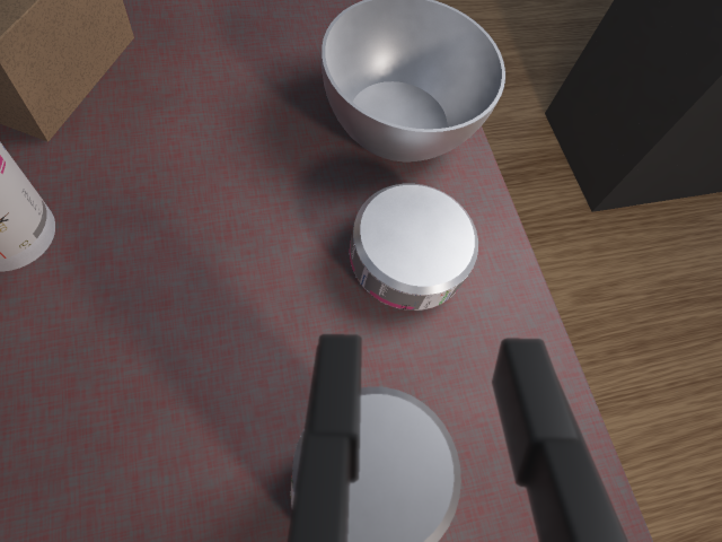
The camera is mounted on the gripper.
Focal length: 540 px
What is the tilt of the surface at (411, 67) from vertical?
around 33 deg
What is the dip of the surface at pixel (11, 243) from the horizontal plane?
around 90 deg
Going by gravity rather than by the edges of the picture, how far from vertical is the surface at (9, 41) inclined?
around 1 deg
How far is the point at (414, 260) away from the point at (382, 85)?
around 180 millimetres
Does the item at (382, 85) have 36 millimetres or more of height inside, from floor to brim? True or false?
true
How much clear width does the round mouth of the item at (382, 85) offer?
around 127 millimetres
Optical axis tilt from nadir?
around 27 deg
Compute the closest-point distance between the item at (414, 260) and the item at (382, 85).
around 20 millimetres
